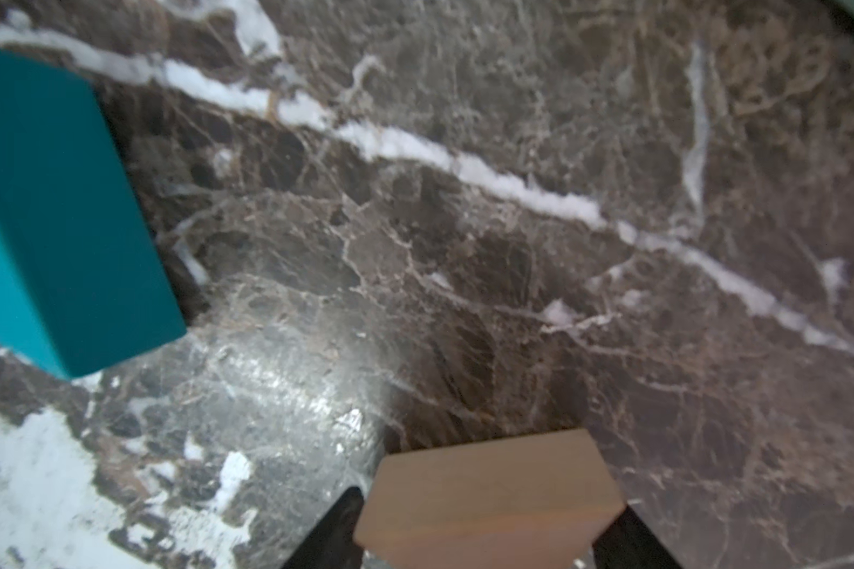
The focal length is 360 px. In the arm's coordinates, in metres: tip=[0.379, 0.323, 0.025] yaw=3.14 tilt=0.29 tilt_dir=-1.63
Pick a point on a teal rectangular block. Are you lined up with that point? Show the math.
Teal rectangular block: pixel (68, 295)
Spot straight below the gripper: (478, 509)
Gap right in the image ≈ -0.081 m
Gap up in the image ≈ 0.055 m
Image right, in the arm's axes = (cos(yaw), sin(yaw)) = (cos(3.14), sin(3.14)) = (-1.000, 0.002)
Image up, in the arm's axes = (-sin(yaw), cos(yaw)) = (-0.002, -1.000)
Move = gap right · image right + gap up · image up = -0.081 · (-1.000, 0.002) + 0.055 · (-0.002, -1.000) = (0.081, -0.055) m
Goal = tip + move = (0.379, 0.323) + (0.081, -0.055) = (0.460, 0.268) m
Length of the move = √(0.081² + (-0.055)²) = 0.098 m
Lined up (within 0.02 m)? 0.098 ≥ 0.02, so no
